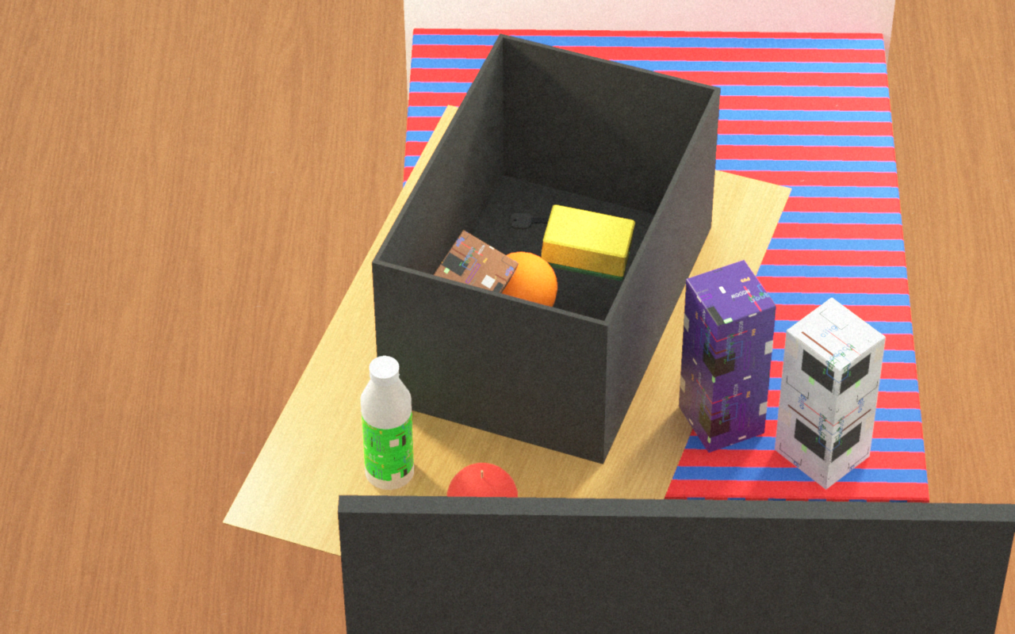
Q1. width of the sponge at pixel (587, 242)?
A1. Looks like 9 centimeters.

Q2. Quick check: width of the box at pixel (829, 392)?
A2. Close to 10 centimeters.

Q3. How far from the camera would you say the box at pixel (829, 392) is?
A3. The camera is 300 centimeters from the box at pixel (829, 392).

